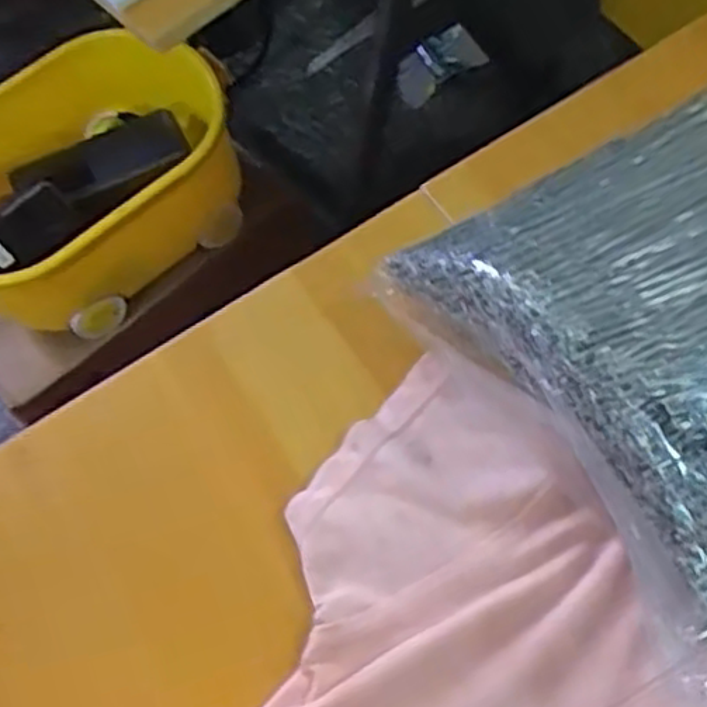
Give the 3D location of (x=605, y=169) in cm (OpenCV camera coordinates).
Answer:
(9.5, -6.9, 32.9)

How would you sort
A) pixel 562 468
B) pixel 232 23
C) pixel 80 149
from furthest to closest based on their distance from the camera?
pixel 232 23 > pixel 80 149 > pixel 562 468

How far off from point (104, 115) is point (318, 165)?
459mm

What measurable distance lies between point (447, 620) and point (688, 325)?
134 mm

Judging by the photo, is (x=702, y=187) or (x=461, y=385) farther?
(x=461, y=385)

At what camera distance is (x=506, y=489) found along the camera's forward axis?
1.093 feet

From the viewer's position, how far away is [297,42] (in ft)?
4.11

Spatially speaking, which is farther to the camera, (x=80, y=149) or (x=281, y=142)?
(x=281, y=142)

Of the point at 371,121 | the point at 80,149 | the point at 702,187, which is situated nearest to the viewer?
the point at 702,187

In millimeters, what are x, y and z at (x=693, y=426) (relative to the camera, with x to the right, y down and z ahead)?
(105, 23, 266)

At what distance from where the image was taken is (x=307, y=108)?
1.17m

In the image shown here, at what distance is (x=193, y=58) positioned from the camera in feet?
2.30

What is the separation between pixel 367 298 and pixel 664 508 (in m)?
0.16

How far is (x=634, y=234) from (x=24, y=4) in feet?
3.47

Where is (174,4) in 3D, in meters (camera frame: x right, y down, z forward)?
(-0.092, -0.184, 0.491)

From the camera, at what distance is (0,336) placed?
27.49 inches

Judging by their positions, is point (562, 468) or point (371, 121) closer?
point (562, 468)

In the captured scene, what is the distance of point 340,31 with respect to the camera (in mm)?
1202

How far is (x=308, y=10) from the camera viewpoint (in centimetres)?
129.0

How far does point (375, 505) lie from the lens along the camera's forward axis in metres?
0.34

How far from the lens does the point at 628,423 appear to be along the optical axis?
278mm

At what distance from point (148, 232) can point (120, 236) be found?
2.5cm

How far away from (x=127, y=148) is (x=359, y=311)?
16.99 inches
